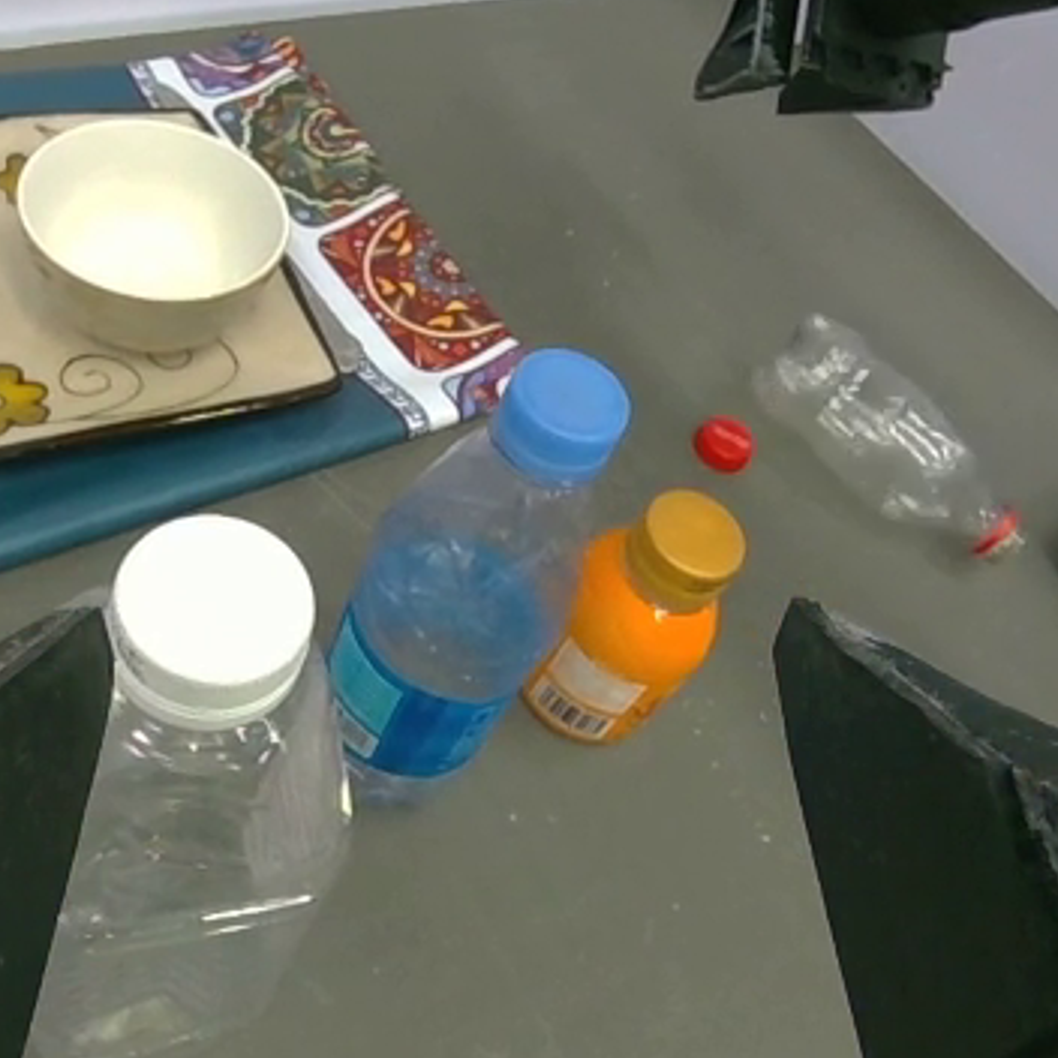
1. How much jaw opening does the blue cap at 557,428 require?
About 3.0 centimeters, judging by the image.
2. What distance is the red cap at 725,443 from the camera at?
I'd say 60.8 centimeters.
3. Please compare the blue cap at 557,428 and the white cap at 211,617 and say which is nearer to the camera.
Should be the white cap.
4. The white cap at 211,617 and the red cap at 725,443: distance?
I get 43.2 centimeters.
